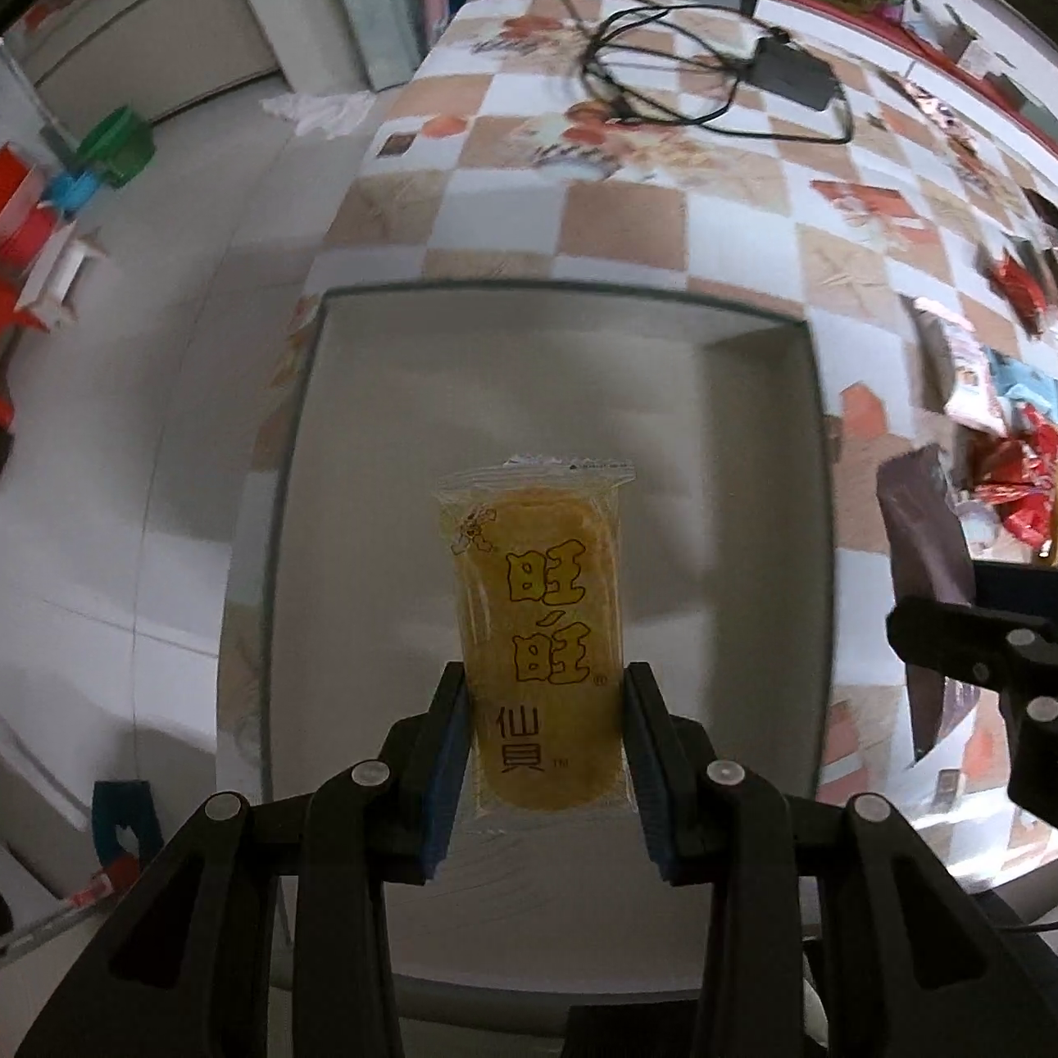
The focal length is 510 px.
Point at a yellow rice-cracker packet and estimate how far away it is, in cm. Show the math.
Location: (528, 530)
Opposite edges: (460, 635), (620, 635)
Apparent span = 620 - 460 = 160 px
True span ≈ 3.7 cm
Depth = focal length * true span / apparent span = 510 * 3.7 / 160 = 11.8 cm
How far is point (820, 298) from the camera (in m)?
0.223
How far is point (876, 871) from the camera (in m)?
0.049
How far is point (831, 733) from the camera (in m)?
0.200
